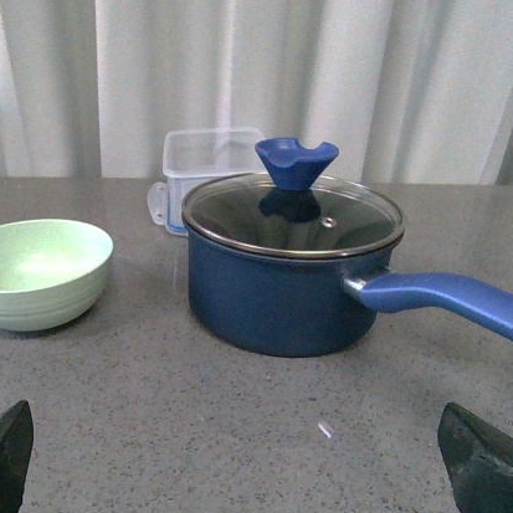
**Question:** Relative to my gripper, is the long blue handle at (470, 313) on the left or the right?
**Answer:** For the long blue handle at (470, 313), it's right.

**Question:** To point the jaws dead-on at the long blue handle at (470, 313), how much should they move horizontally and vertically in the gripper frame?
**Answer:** It's 14.3 centimeters right and 6.6 centimeters down.

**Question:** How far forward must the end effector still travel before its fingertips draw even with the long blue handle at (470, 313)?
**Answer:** 14.9 centimeters ahead.

